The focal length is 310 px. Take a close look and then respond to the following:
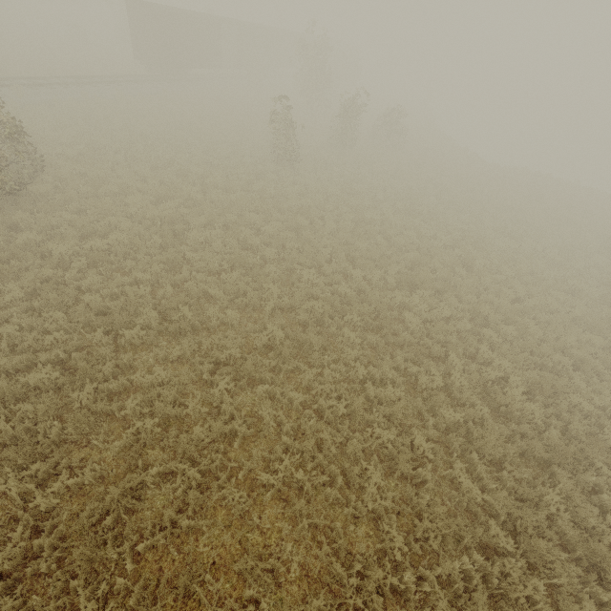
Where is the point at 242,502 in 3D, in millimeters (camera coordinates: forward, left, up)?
(5742, 1175, -3706)

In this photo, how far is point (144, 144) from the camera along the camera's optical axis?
55.8ft

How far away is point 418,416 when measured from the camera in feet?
25.6

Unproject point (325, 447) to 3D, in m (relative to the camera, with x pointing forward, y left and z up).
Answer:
(6.62, -0.42, -3.07)

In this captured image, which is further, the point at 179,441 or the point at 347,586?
the point at 179,441

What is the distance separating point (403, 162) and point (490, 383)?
68.5 feet

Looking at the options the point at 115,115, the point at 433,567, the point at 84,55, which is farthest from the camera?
the point at 84,55

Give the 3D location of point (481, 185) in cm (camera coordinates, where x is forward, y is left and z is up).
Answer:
(2317, -1336, 909)

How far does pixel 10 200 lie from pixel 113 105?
1362 cm

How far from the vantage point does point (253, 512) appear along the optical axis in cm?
566

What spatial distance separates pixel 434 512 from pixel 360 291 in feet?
22.6

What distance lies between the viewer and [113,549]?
484 cm

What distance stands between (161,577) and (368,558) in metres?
3.41

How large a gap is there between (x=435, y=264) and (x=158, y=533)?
40.9ft

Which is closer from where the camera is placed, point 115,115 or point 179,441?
point 179,441

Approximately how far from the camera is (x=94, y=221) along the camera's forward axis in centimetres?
1108

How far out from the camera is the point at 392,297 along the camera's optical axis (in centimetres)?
1125

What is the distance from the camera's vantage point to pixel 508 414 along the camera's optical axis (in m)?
8.23

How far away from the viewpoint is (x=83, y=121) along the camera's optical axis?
1736 centimetres

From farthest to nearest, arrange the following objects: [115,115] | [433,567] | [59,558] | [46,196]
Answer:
[115,115] > [46,196] > [433,567] > [59,558]

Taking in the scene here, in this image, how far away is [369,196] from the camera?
685 inches

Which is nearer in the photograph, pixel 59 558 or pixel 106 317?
pixel 59 558
